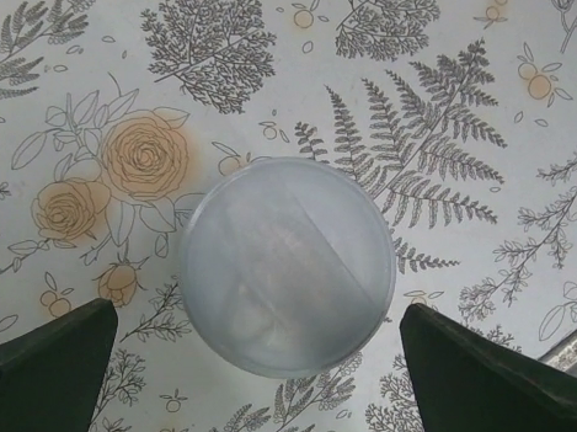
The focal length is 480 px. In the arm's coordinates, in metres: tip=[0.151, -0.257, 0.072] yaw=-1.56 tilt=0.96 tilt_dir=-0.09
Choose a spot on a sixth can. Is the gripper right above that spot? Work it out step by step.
Sixth can: at (284, 265)
Spot straight below the gripper: (252, 315)
Offset right in the image ≈ 0.009 m
Offset up in the image ≈ 0.015 m
Image right, in the arm's axes = (cos(yaw), sin(yaw)) = (cos(-1.56), sin(-1.56)) = (0.011, -1.000)
Image up, in the arm's axes = (-sin(yaw), cos(yaw)) = (1.000, 0.011)
Move = offset right · image right + offset up · image up = 0.009 · (0.011, -1.000) + 0.015 · (1.000, 0.011) = (0.015, -0.009) m
Target = tip + move = (0.151, -0.257) + (0.015, -0.009) = (0.166, -0.266) m
Length of the move = √(0.015² + (-0.009)²) = 0.017 m
Lined up (within 0.02 m)? 0.017 < 0.02, so yes
